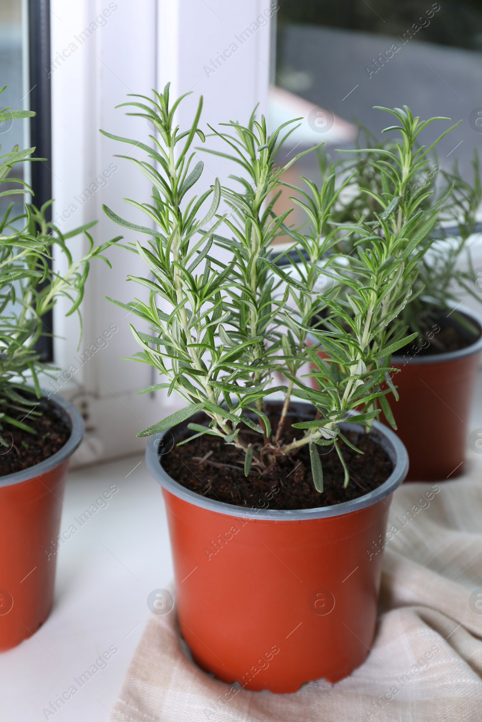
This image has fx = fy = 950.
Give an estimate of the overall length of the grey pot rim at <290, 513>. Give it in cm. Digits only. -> 12.0
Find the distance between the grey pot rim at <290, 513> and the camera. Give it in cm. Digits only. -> 45.1
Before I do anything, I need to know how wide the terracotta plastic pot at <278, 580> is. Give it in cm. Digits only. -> 14.5
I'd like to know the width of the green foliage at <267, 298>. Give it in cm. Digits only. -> 15.3
